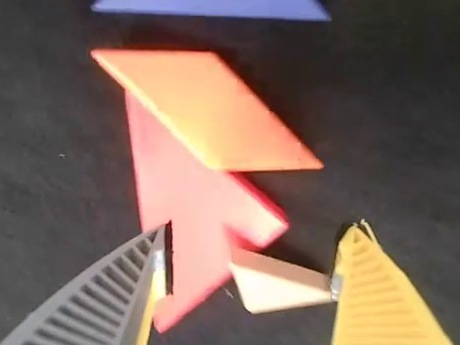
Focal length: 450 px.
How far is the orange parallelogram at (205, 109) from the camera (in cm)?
13.6
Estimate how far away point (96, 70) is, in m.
0.139
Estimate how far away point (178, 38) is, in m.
0.132
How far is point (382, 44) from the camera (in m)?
0.127
